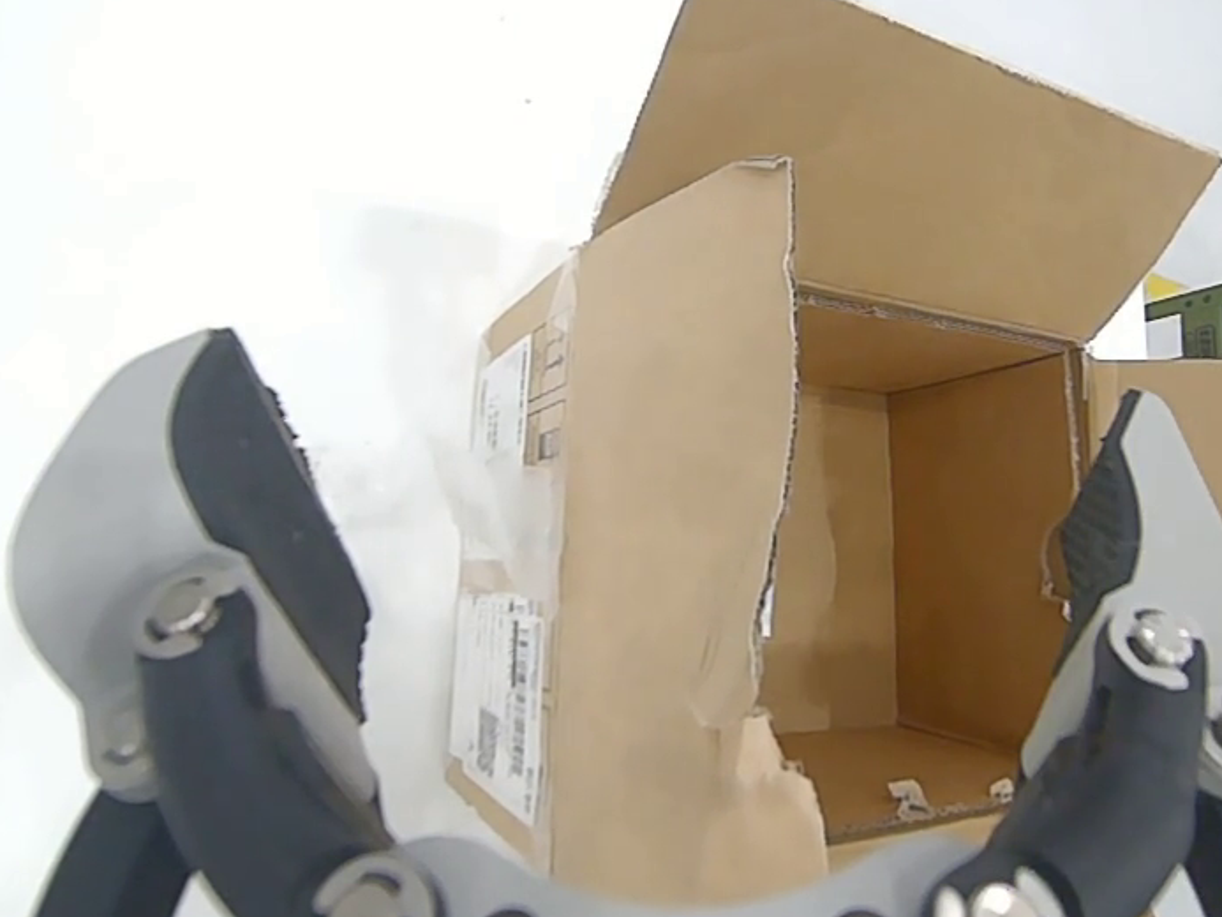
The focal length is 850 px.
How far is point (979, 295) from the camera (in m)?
0.424
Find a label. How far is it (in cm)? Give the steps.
Position in the image: (501, 632)
Edges: (495, 799), (500, 592)
Size in the image = √((500 - 495)² + (799 - 592)²) = 207 px
Physical size ≈ 8.5 cm
Distance = focal length · physical size / size in the image = 850 · 8.5 / 207 = 34.9 cm
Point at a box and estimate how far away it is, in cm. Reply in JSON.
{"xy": [783, 438], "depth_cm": 22.4}
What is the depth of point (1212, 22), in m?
2.207
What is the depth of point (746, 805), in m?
0.223
